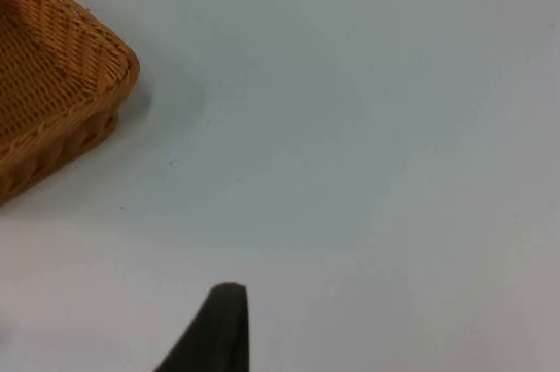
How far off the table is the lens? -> 38.8 centimeters.
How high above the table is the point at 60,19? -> 5.1 centimeters.
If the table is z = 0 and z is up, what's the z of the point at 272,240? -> 0.0 centimeters.
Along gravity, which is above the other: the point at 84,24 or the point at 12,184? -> The point at 84,24.
